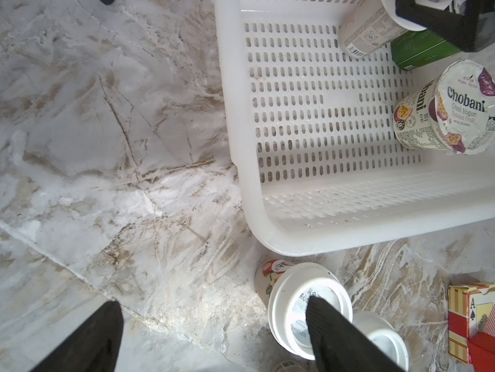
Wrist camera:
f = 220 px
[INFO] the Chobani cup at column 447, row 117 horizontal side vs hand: Right
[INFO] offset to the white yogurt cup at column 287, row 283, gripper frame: Right by 58 millimeters / down by 59 millimeters / forward by 63 millimeters
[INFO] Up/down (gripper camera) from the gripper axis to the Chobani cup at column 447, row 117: Up
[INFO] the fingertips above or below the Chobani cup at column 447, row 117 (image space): Below
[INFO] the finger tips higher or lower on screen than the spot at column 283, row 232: Lower
